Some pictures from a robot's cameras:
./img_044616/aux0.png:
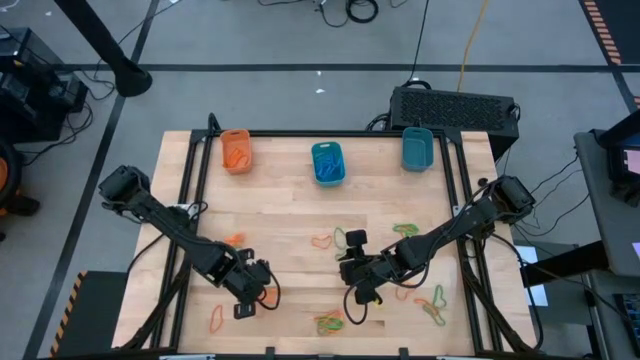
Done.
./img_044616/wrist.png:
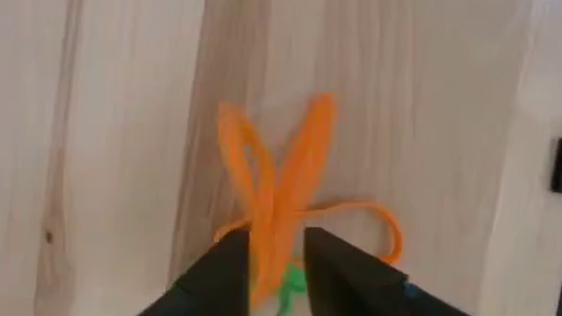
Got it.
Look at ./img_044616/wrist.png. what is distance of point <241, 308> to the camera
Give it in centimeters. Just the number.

7.9

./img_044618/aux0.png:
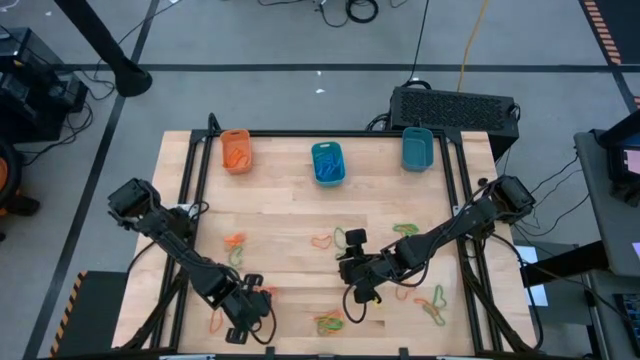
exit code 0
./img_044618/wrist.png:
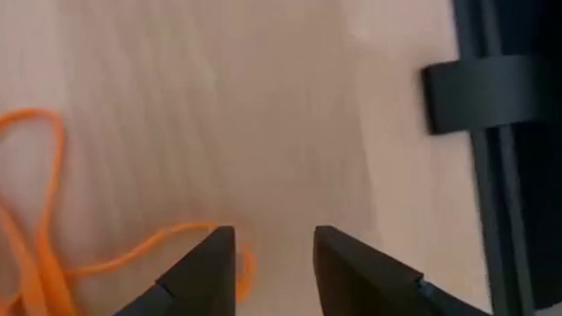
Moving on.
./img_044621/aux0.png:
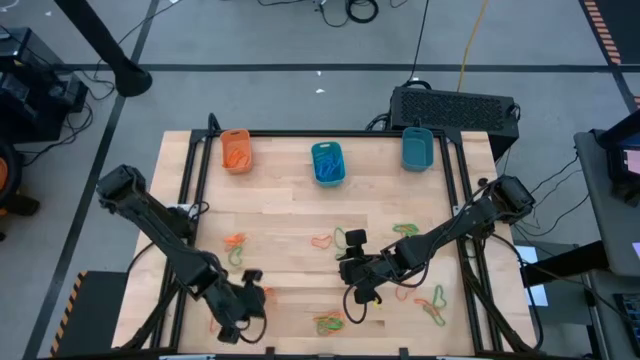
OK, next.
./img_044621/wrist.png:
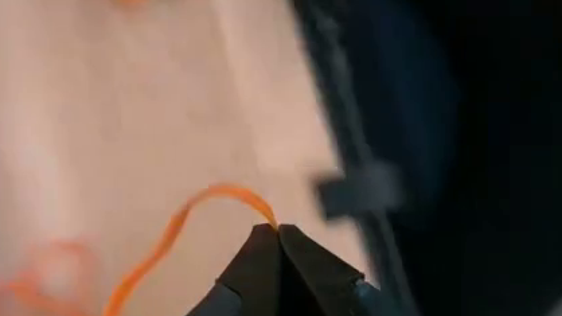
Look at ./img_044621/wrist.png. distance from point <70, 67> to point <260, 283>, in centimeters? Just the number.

17.6

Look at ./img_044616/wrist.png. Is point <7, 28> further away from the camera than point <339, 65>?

No

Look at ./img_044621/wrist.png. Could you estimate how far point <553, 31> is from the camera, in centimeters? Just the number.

52.3

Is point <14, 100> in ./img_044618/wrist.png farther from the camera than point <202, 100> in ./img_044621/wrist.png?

No

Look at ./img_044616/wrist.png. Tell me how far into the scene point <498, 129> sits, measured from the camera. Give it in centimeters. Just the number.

20.0

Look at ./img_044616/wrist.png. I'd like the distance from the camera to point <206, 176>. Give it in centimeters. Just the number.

16.2

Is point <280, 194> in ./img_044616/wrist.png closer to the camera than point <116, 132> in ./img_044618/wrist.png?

No

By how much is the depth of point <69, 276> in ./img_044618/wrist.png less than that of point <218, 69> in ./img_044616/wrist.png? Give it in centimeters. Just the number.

4.1

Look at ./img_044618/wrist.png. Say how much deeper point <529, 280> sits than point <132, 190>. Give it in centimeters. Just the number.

5.0

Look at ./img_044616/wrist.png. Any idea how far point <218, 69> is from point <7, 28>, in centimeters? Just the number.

7.3

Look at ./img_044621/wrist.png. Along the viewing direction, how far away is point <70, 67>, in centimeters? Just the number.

20.3

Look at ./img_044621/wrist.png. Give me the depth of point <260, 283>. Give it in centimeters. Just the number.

7.3

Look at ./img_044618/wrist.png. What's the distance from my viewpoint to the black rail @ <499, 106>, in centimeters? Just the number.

16.4

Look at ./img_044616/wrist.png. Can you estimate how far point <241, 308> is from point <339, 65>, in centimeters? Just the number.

11.9

